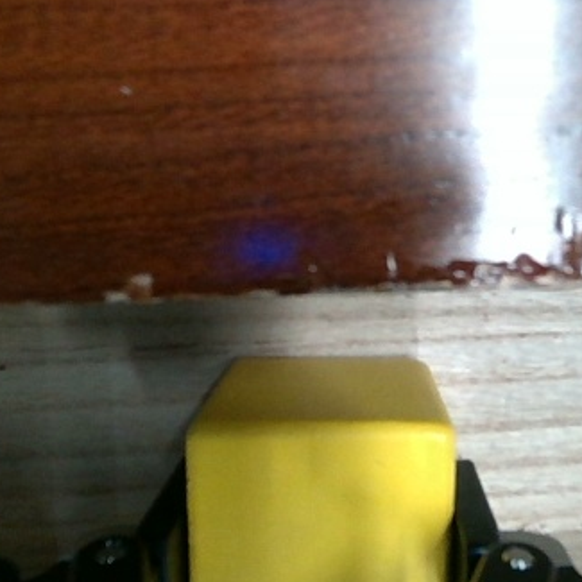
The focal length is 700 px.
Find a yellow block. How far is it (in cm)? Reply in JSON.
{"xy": [321, 457], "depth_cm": 12.7}
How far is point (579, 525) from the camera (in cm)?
18.6
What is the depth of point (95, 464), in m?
0.171
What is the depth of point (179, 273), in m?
0.084
